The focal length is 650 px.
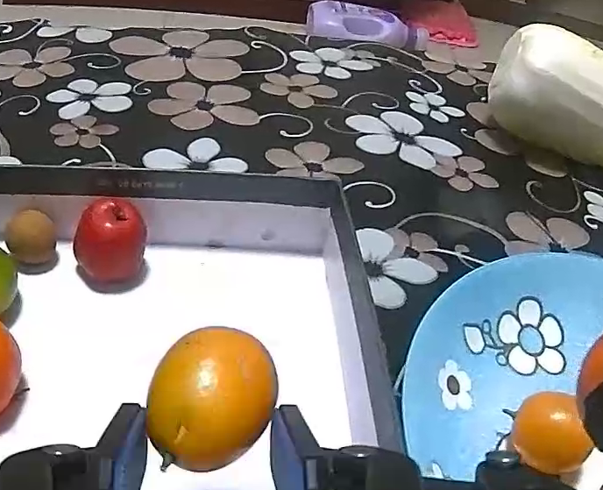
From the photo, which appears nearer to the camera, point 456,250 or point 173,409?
point 173,409

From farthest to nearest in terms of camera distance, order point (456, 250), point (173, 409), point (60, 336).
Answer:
point (456, 250), point (60, 336), point (173, 409)

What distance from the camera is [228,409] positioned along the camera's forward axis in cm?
14.3

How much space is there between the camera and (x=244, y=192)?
30.0cm

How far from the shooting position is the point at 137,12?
1717mm

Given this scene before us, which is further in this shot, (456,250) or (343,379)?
(456,250)

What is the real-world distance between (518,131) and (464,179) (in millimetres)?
70

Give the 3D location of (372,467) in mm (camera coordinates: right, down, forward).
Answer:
(12, 35, 100)

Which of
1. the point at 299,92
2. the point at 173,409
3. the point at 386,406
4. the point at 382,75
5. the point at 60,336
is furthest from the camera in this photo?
the point at 382,75

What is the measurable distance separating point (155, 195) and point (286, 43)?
28.2 centimetres

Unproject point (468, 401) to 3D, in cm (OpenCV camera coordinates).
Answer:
(7.0, 6.3, 25.9)

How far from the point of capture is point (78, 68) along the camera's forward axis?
1.483 ft

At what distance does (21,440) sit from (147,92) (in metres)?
0.280

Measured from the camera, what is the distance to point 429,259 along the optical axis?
0.337m

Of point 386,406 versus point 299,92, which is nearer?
point 386,406

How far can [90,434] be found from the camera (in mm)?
225

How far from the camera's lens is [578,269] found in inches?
11.84

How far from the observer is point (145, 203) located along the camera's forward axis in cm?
29.7

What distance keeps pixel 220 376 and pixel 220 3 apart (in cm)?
174.2

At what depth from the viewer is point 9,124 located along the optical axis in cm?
38.2

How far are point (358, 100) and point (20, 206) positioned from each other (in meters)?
0.261

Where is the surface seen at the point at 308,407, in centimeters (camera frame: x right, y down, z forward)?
(0.3, 6.3, 25.3)

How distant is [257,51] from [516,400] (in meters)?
0.353
